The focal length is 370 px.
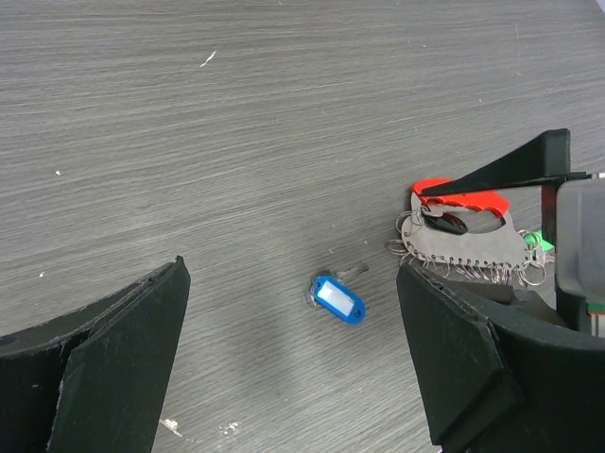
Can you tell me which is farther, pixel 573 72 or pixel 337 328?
pixel 573 72

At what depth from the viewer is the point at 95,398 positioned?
8.0 centimetres

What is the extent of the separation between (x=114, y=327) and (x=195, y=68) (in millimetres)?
288

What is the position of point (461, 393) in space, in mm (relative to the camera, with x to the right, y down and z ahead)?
(41, 42, 94)

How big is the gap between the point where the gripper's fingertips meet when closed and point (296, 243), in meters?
0.15

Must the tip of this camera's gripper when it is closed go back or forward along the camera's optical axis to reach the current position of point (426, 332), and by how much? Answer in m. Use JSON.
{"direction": "back", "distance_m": 0.031}

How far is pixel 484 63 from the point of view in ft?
1.50

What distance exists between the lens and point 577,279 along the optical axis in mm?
128

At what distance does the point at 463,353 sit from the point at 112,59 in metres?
0.33

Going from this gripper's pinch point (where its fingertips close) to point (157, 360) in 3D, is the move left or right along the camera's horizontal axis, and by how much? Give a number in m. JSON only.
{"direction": "left", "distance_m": 0.042}

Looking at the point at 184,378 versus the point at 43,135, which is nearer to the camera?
the point at 184,378

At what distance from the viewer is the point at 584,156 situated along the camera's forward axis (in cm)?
46.0

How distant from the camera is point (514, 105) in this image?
0.45 m

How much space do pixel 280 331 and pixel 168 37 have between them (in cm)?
26.9

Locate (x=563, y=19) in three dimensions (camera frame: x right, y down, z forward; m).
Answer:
(0.394, -0.317, 0.555)

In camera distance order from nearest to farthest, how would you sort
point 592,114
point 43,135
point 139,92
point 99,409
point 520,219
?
1. point 99,409
2. point 43,135
3. point 139,92
4. point 520,219
5. point 592,114

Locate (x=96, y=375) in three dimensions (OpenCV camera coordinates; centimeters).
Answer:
(-4.5, 3.2, 8.1)

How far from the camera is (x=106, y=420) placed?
84 mm

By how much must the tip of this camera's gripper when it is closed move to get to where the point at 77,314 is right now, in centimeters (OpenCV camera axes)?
(-5.3, 0.3, -5.7)

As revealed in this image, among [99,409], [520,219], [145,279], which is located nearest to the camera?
[99,409]

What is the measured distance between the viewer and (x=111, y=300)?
102 millimetres

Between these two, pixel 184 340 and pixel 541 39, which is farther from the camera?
pixel 541 39

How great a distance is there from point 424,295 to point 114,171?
242mm

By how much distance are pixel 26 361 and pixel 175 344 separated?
0.249 feet

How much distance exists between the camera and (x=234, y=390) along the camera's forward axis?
0.818ft

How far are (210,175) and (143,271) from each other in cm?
9.0

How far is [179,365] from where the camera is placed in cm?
24.3
